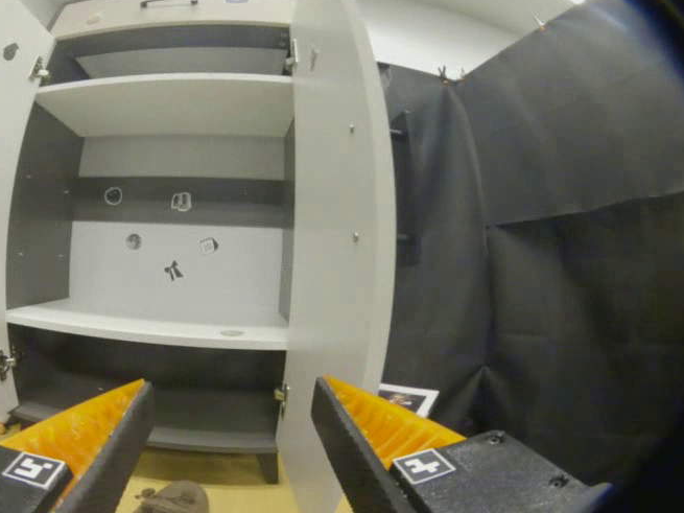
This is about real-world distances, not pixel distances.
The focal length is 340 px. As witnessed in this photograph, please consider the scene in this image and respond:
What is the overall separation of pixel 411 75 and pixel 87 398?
152.8 cm

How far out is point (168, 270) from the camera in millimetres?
644

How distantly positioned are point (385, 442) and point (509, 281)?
1.123m

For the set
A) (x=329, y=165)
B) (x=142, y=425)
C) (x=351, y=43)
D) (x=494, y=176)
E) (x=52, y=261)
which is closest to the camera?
(x=142, y=425)

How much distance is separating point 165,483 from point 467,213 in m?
1.196

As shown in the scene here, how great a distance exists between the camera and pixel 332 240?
288 mm

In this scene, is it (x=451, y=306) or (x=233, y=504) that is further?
(x=451, y=306)

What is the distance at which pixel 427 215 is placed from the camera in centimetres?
110.9

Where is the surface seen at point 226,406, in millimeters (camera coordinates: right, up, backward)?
(-189, -314, -526)

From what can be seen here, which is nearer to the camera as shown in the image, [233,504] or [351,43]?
[351,43]

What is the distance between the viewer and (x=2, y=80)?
225 millimetres

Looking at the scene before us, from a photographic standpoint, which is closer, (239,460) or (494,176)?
(239,460)

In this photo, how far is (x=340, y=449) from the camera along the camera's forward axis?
10.8cm

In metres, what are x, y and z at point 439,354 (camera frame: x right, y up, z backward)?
(0.373, -0.384, -1.133)

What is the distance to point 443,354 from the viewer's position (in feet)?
3.725

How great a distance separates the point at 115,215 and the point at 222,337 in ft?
1.481

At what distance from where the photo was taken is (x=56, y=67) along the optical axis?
1.169ft

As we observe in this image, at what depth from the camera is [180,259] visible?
0.652 meters

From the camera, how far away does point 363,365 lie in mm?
200

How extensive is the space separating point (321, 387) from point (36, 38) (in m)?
0.690

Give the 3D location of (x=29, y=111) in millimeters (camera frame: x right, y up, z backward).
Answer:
(-485, 290, -320)

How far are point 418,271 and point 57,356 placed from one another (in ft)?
3.440

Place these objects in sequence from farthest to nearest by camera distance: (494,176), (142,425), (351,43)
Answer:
(494,176), (351,43), (142,425)
